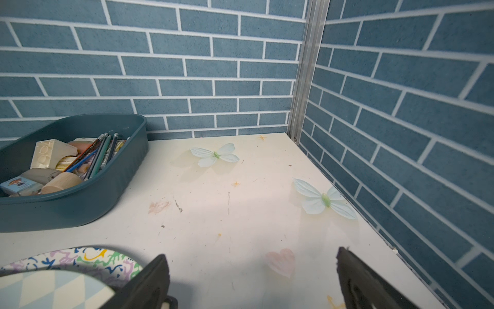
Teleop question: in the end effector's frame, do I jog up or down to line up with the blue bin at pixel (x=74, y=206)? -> It's down in the gripper's frame.
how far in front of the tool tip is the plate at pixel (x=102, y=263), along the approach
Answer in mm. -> Something like 60mm.
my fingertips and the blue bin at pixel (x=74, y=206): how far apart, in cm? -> 24.8cm in a straight line.
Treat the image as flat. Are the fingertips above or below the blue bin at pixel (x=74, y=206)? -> The fingertips appear below the blue bin at pixel (x=74, y=206) in the image.
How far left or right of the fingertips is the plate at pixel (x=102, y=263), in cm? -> 16.5cm left, more or less.
